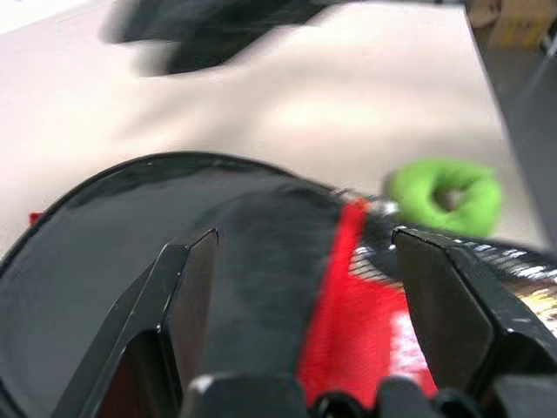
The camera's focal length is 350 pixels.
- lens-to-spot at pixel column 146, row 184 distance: 0.232 m
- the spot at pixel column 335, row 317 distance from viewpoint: 0.159 m
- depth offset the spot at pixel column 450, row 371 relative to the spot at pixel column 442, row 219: -0.123 m
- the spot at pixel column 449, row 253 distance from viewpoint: 0.077 m
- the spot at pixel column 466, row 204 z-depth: 0.202 m
